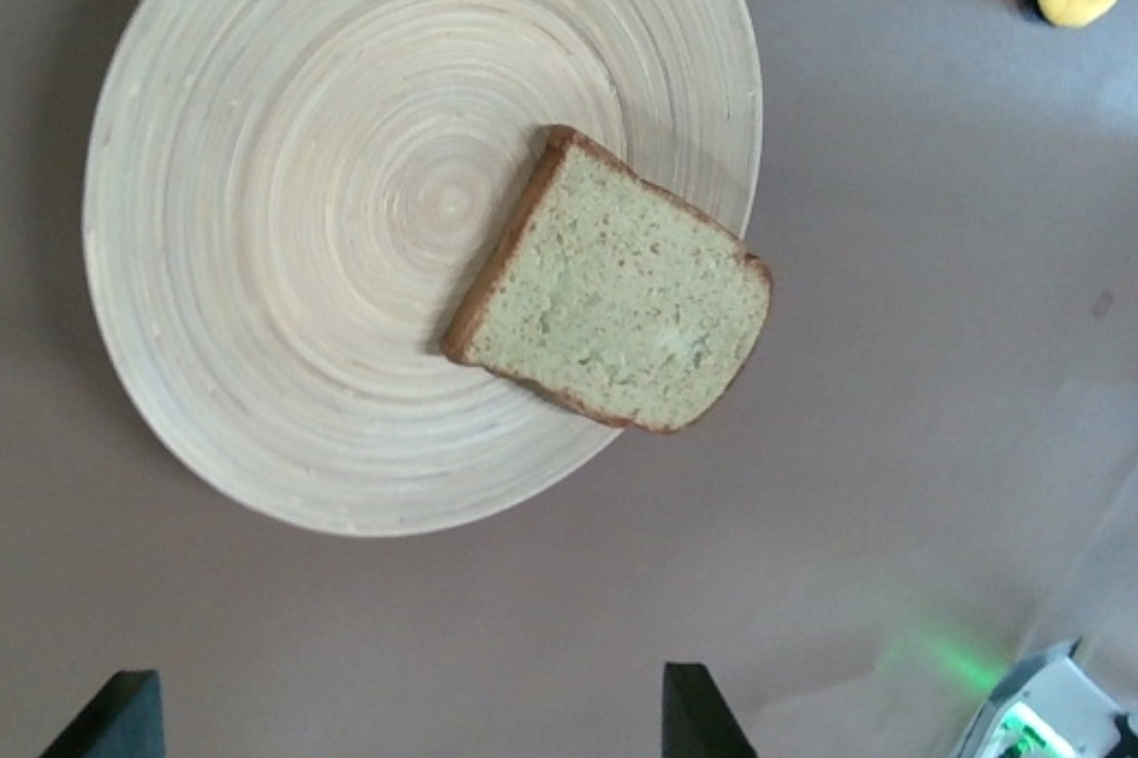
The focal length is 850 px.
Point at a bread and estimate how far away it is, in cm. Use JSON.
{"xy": [617, 300], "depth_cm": 40.1}
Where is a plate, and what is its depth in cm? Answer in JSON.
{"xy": [344, 70], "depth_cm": 32.5}
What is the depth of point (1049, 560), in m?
0.927
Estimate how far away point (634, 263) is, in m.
0.396
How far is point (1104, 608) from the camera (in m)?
1.097
